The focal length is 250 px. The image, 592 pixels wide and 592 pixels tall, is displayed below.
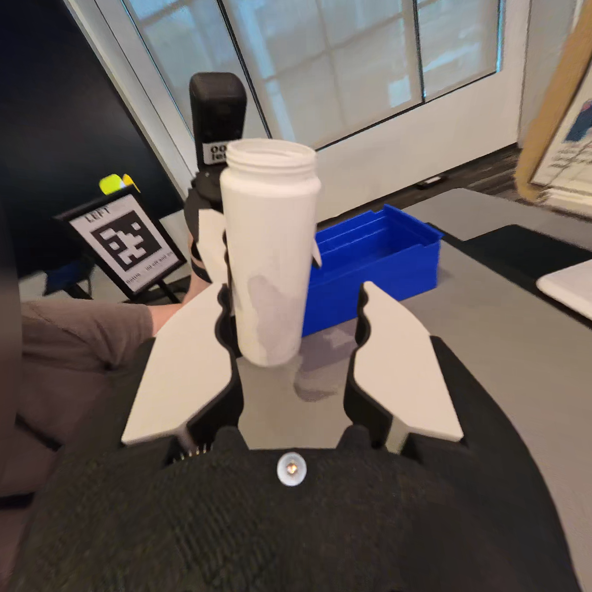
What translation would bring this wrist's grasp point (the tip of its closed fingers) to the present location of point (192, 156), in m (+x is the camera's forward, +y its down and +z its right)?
(2.370, -1.410, -1.043)

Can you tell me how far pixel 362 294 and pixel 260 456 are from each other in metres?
0.083

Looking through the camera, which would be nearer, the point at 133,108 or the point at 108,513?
the point at 108,513

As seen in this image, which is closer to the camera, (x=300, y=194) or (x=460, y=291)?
(x=300, y=194)

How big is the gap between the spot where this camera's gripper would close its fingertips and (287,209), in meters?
0.046

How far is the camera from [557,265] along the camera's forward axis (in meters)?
0.372

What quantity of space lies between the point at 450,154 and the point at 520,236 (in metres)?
2.941

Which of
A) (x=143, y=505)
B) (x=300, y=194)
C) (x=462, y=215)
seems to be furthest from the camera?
(x=462, y=215)

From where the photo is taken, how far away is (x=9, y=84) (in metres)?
1.020

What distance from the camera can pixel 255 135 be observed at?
2505 millimetres

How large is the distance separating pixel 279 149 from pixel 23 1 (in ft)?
5.222

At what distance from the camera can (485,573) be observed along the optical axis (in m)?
0.038

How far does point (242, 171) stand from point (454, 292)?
15.67 inches

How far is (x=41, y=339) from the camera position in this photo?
0.337m

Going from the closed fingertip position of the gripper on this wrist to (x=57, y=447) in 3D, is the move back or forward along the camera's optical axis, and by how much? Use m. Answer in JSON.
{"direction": "forward", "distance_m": 0.177}

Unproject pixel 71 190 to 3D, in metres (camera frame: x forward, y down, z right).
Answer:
(1.238, -0.525, -1.121)

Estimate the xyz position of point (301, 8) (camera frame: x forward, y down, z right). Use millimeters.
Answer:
(2084, -2410, 45)

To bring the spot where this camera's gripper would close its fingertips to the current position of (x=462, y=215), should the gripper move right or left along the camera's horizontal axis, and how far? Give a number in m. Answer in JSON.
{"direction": "right", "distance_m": 0.393}

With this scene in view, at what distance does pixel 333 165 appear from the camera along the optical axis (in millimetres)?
2664

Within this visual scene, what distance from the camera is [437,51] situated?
7.547 feet

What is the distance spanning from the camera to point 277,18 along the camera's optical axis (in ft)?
6.887

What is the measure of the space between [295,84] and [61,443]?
117.47 inches

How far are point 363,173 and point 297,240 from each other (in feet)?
9.763

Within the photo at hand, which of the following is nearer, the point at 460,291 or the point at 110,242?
the point at 460,291

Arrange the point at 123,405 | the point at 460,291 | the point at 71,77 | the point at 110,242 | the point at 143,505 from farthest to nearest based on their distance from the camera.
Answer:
the point at 71,77
the point at 110,242
the point at 460,291
the point at 123,405
the point at 143,505

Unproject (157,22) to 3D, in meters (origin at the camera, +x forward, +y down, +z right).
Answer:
(2.046, -2.256, -1.139)

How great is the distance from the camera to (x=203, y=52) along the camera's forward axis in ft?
7.113
